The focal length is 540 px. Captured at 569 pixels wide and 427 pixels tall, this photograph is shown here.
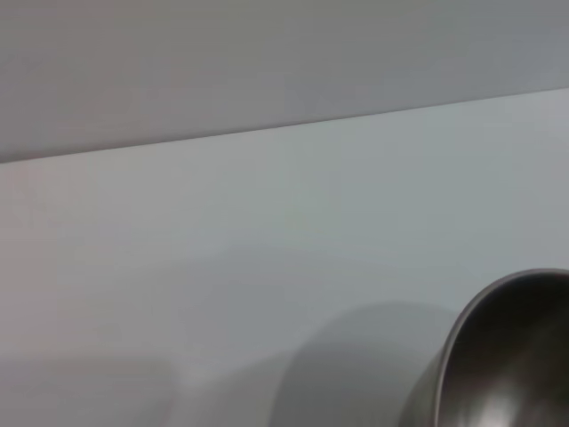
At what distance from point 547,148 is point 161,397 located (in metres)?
0.418

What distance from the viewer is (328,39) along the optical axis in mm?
404

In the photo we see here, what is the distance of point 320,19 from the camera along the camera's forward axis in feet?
1.264

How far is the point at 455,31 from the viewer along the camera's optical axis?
433 millimetres

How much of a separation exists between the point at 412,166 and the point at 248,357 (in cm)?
23.7

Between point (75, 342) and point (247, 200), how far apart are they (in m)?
0.159

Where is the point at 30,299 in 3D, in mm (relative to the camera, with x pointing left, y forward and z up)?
(147, 326, -50)

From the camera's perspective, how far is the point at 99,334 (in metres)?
0.321

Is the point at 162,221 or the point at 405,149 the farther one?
the point at 405,149

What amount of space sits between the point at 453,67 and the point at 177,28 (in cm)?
25.3

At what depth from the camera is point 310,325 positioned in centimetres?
36.2

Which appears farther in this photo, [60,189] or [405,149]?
[405,149]

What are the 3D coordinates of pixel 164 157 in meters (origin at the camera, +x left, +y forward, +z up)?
(0.088, 0.418, 0.045)

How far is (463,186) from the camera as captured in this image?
47.0 centimetres

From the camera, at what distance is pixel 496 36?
454mm

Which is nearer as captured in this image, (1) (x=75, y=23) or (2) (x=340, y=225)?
(1) (x=75, y=23)

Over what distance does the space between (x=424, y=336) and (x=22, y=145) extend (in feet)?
1.013

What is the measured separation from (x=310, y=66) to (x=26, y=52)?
20.1cm

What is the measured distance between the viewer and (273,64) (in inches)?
16.01

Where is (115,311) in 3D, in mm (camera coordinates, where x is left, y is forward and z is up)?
(100, 332, -59)

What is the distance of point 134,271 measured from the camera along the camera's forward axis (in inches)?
13.86
